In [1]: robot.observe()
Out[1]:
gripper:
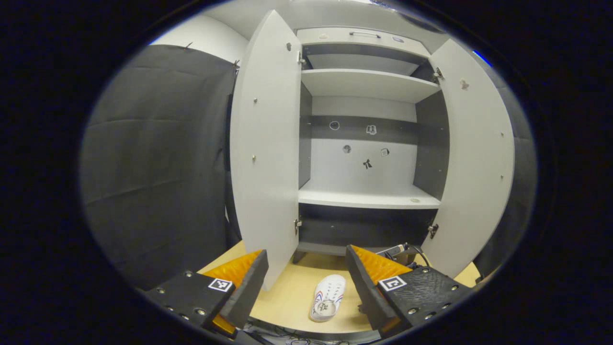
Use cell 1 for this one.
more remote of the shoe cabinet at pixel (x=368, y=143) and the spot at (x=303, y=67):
The shoe cabinet at pixel (x=368, y=143).
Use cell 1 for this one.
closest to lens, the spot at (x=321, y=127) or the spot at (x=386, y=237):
The spot at (x=386, y=237).
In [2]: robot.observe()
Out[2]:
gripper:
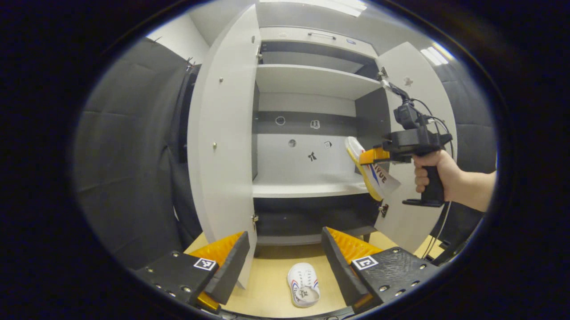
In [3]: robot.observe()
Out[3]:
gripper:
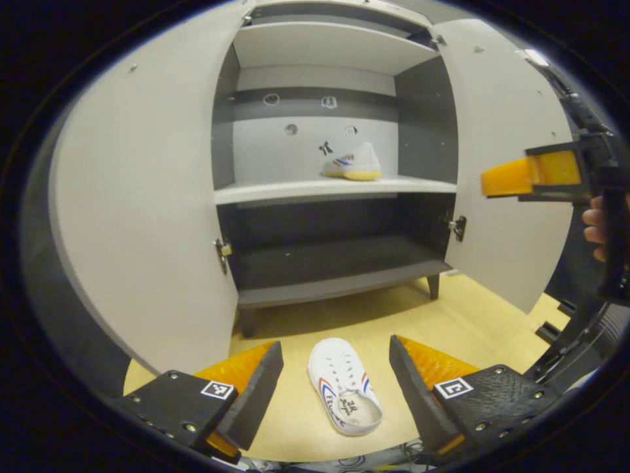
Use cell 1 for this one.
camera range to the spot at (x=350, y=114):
59.7 centimeters.
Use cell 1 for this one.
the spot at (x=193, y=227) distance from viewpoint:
74.2 centimeters.
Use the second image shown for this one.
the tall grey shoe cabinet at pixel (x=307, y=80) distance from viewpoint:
46.9 centimeters.
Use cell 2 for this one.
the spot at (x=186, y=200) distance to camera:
63.7 centimeters.
